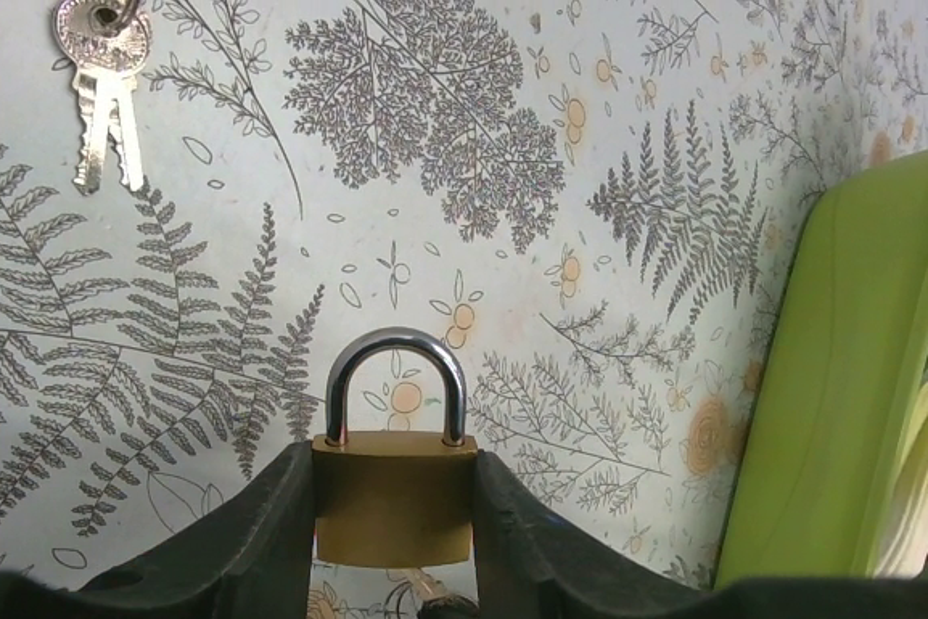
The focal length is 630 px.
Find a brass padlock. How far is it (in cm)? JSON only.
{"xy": [393, 492], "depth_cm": 13.3}
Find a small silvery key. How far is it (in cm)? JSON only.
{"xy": [103, 34], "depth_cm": 14.4}
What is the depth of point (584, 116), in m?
0.25
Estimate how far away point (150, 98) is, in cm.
15.3
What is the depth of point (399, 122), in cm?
19.7
